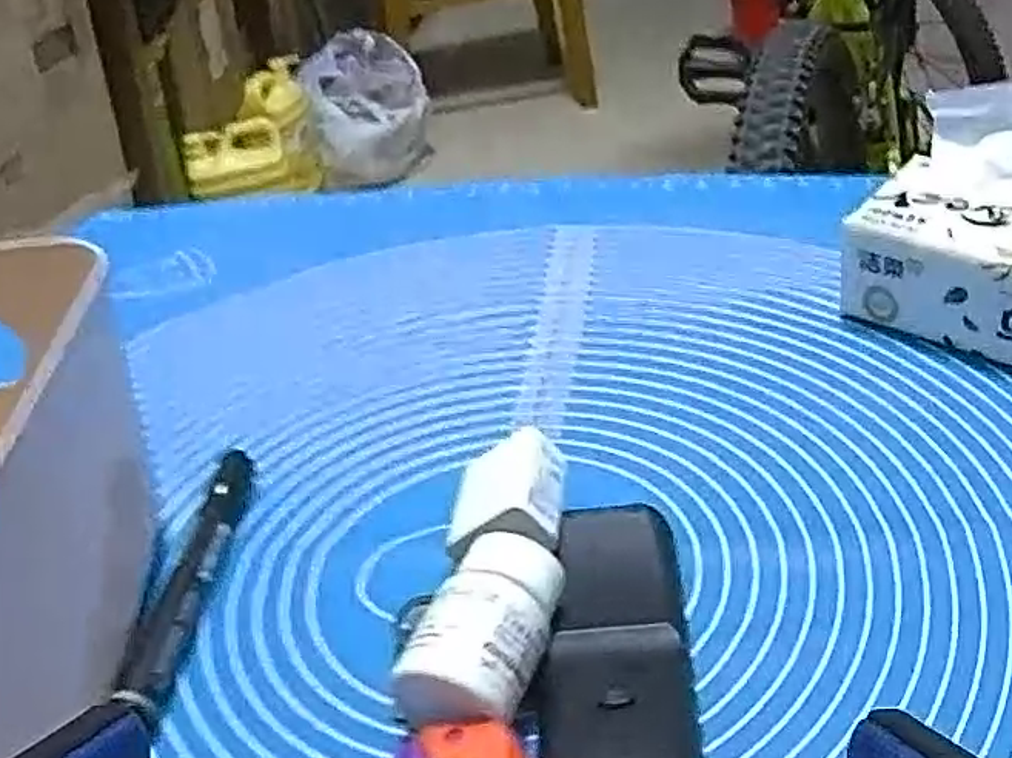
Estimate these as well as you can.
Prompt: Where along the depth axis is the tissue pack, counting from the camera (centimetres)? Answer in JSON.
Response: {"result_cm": 45.6}

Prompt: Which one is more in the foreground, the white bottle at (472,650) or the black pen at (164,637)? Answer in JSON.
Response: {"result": "white bottle"}

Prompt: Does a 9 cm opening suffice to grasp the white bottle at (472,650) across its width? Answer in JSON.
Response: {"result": true}

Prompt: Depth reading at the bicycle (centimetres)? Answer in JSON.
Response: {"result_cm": 78.2}

